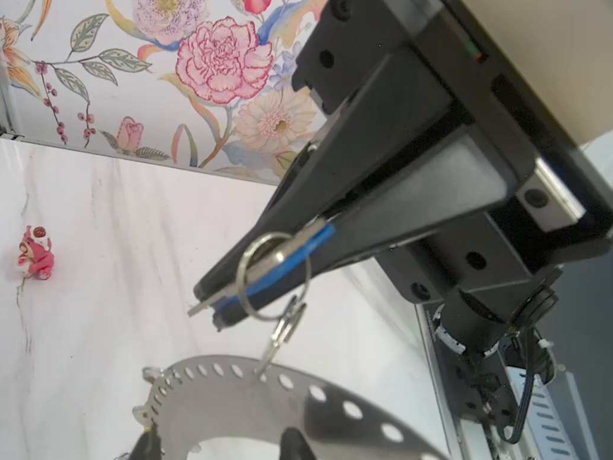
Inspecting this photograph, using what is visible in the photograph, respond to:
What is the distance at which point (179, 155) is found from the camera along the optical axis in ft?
2.425

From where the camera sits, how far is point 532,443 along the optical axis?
460 millimetres

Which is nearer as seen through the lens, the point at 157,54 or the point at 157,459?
the point at 157,459

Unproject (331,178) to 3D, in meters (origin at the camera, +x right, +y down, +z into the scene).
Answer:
(0.005, -0.012, 0.105)

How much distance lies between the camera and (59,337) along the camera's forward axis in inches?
15.61

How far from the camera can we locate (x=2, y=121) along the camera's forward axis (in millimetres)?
667

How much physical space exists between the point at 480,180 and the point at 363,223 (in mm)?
31

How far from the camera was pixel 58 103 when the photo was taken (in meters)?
0.667

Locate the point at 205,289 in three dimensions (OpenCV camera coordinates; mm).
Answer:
(-27, 14, 101)

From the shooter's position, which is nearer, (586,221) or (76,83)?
(586,221)

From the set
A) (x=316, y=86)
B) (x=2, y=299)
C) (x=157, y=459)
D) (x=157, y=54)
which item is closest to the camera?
(x=157, y=459)

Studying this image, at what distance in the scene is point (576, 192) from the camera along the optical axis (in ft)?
0.425

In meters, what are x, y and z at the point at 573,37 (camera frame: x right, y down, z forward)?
(0.060, -0.042, 0.109)

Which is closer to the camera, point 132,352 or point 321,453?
point 321,453

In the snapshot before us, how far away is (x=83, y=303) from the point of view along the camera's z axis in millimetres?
434

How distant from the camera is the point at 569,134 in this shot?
128 mm

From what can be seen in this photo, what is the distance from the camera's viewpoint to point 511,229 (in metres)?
0.140

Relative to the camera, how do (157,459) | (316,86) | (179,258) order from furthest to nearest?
(179,258) → (316,86) → (157,459)

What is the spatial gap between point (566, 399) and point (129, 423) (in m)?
0.470

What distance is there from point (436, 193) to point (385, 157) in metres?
0.015

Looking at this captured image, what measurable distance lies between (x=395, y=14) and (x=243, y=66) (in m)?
0.583

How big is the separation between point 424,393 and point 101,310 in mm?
370

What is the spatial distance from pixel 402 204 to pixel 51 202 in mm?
590
